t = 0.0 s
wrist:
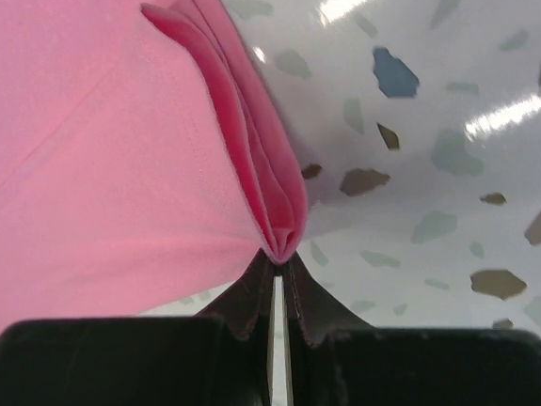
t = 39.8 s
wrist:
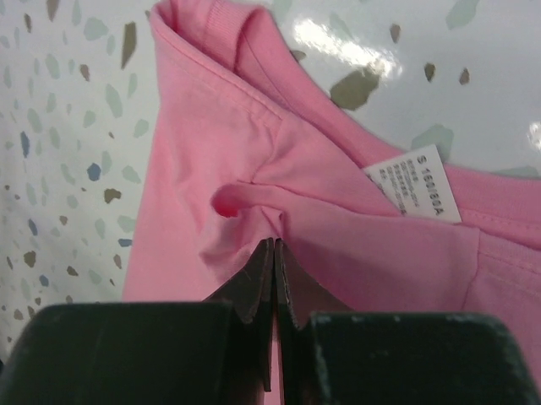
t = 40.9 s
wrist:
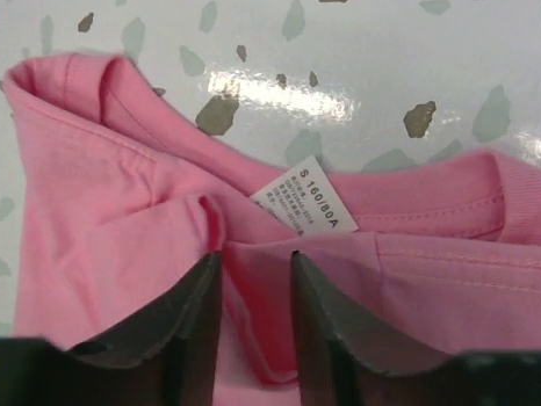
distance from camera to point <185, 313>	9.2cm
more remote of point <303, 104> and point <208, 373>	point <303, 104>
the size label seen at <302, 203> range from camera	16.5cm
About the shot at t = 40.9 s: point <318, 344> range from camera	8.1cm
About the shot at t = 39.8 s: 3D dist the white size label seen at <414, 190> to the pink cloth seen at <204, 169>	9.7cm
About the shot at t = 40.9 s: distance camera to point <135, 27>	18.6cm
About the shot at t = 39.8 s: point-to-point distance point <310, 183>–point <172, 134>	7.3cm
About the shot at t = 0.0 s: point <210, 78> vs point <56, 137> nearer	point <210, 78>
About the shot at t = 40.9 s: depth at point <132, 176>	17.2cm
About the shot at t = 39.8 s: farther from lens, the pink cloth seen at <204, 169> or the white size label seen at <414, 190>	the pink cloth
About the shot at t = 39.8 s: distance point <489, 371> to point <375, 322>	1.0cm
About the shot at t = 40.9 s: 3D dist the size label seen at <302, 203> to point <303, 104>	3.5cm
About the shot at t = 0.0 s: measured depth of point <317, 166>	15.9cm
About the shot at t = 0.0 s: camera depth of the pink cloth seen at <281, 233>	14.2cm
